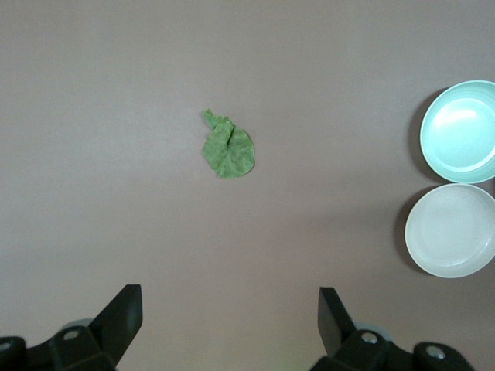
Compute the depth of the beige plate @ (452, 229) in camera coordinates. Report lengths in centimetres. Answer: 62.2 cm
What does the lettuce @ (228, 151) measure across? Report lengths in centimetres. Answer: 10.0 cm
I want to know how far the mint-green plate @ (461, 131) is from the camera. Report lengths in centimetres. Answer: 59.6 cm
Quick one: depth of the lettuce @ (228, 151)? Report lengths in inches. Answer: 24.3 in
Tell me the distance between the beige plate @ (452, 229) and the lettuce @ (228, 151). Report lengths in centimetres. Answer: 49.7 cm
